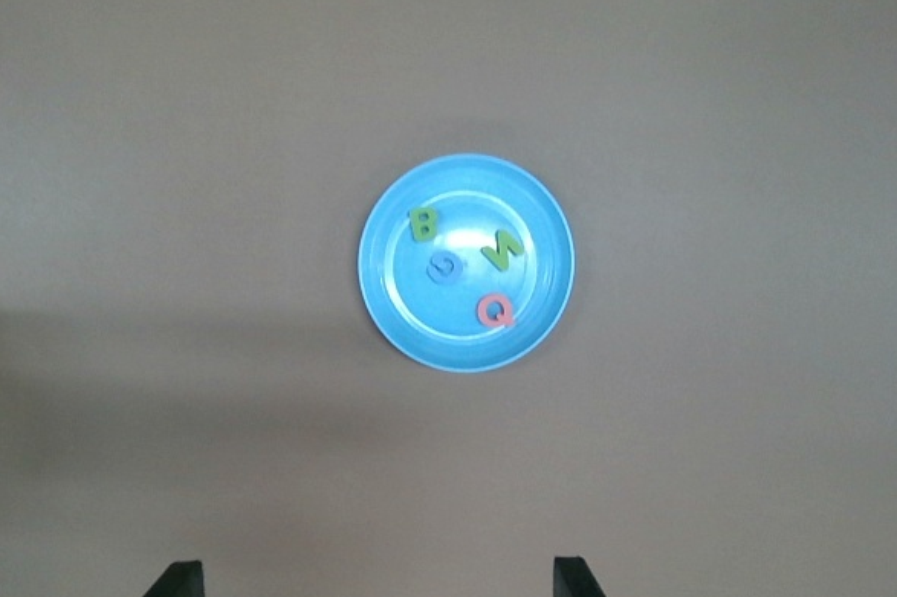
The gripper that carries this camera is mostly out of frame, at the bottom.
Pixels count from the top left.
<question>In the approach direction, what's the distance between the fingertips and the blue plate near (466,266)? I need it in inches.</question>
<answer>16.0 in</answer>
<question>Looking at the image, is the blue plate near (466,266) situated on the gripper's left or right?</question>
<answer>Right</answer>
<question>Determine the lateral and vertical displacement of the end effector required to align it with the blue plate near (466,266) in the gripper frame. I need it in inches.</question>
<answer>2.4 in to the right and 3.8 in up</answer>
